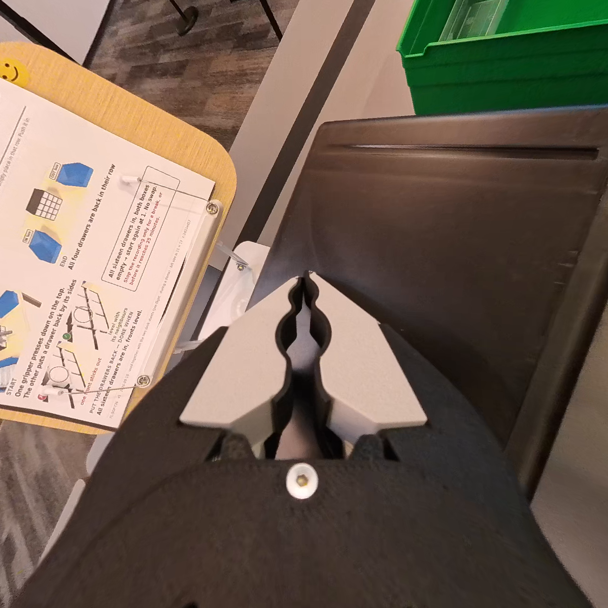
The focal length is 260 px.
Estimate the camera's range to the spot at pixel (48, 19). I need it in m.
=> 2.714
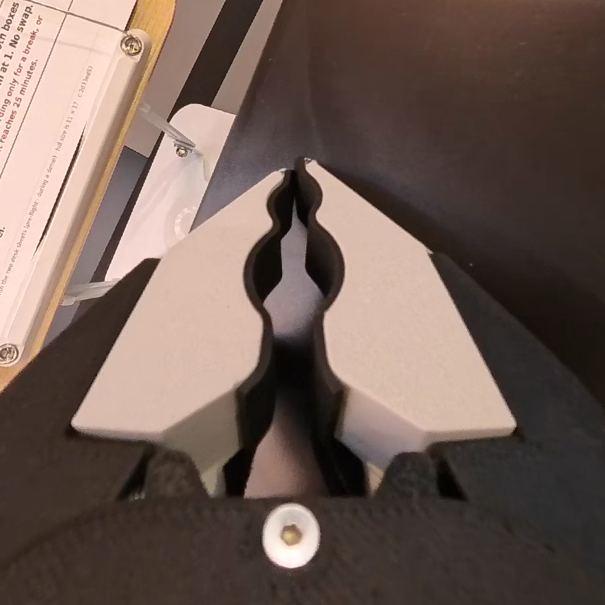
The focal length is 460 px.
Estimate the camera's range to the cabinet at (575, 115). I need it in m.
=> 0.109
